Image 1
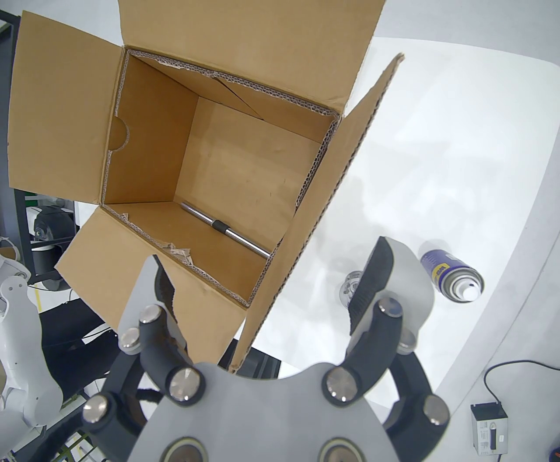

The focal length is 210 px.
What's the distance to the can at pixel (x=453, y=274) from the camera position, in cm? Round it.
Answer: 22 cm.
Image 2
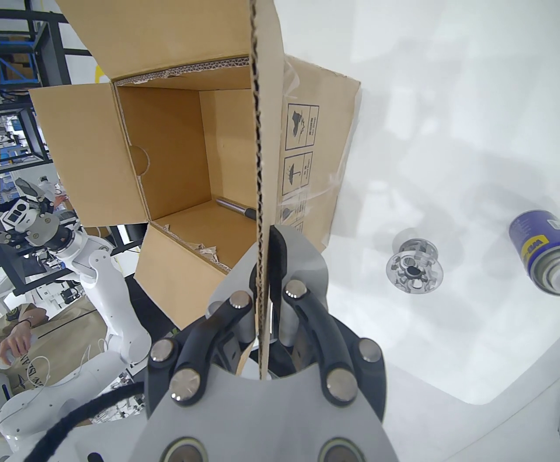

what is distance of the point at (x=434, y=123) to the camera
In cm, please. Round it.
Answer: 21 cm.
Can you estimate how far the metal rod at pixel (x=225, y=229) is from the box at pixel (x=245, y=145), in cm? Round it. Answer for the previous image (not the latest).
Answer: 16 cm.
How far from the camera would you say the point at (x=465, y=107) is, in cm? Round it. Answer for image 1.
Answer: 25 cm.
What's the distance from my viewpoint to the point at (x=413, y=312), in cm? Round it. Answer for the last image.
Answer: 31 cm.
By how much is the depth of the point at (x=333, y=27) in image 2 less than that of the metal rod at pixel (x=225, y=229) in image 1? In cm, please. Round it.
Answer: 18 cm.
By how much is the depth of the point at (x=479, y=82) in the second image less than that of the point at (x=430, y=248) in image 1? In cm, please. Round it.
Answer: 13 cm.
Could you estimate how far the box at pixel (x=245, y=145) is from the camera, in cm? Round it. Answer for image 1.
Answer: 38 cm.
